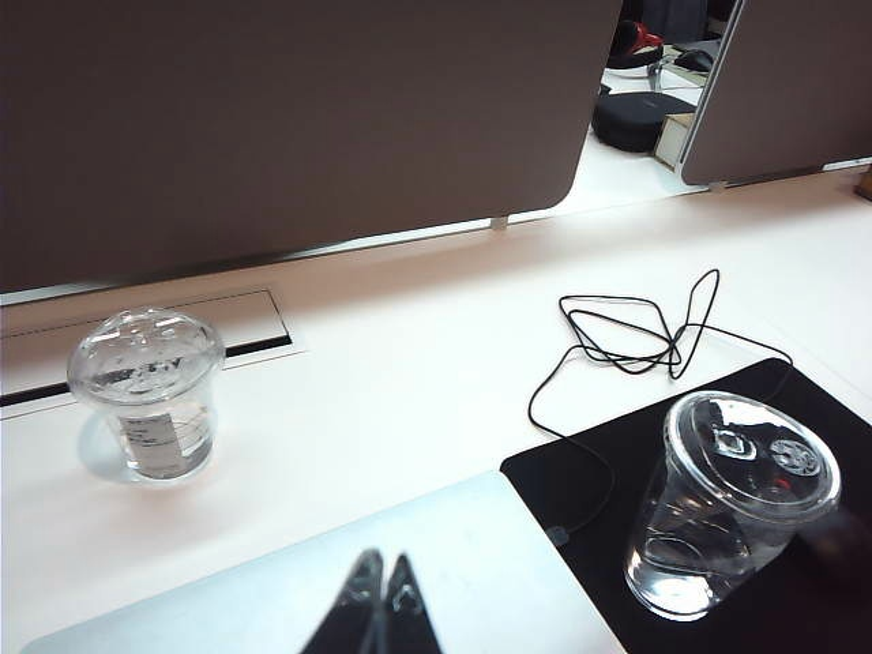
- How far must I push the gripper forward so the fingertips line up with the coffee cup?
- It's 17.8 cm.
- Sideways distance, fingertips to the coffee cup?
- Close to 15.6 cm right.
- Do you know how far the fingertips are from the laptop?
- The fingertips are 34.8 cm from the laptop.
